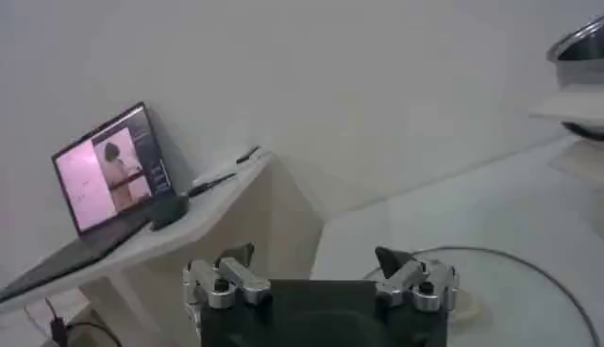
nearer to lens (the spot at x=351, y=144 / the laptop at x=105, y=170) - The spot at x=351, y=144.
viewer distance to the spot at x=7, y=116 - 843 millimetres.
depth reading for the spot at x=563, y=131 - 579 millimetres.
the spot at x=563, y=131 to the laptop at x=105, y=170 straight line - 1012 millimetres.
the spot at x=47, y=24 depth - 731 millimetres.
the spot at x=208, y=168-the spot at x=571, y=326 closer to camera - The spot at x=571, y=326.
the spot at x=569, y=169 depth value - 277 millimetres.
